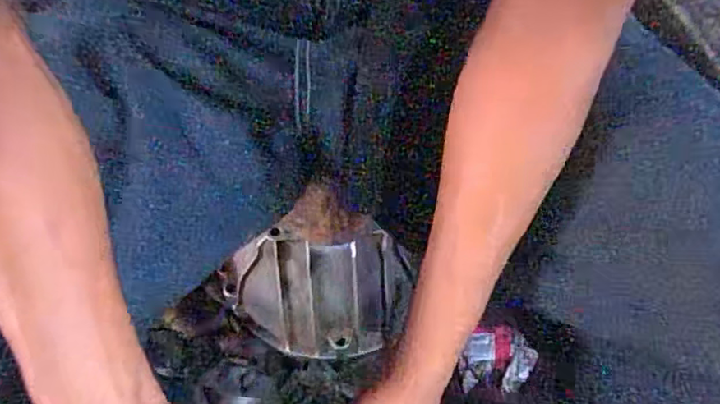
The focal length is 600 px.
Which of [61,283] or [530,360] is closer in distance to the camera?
[61,283]

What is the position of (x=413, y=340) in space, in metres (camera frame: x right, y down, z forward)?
(0.033, 0.086, 0.371)

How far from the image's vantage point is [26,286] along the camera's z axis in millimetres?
312

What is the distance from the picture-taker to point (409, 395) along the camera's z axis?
0.367 m

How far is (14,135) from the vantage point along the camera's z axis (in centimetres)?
31.4

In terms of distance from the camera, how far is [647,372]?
62.1 cm

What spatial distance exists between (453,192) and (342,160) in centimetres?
14.3

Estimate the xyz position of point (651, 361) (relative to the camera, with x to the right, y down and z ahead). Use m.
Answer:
(0.304, 0.167, 0.624)

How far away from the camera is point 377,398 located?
0.373m

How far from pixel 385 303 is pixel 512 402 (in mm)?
197

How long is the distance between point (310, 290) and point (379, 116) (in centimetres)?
32.5

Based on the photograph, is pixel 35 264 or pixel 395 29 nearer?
pixel 35 264

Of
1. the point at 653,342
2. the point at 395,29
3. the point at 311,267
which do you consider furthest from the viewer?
the point at 311,267

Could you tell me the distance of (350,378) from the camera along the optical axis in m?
0.770

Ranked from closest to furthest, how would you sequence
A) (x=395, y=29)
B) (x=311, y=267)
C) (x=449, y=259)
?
(x=449, y=259), (x=395, y=29), (x=311, y=267)

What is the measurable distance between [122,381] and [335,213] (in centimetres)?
35.5

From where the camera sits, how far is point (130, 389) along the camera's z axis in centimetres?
32.2

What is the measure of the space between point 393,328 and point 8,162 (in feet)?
1.759

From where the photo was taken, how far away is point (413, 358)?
1.206 feet

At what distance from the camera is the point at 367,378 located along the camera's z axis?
76.5 cm

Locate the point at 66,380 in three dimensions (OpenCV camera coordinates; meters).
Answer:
(-0.152, 0.092, 0.309)

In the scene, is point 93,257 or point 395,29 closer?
point 93,257

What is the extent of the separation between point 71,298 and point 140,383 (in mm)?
59
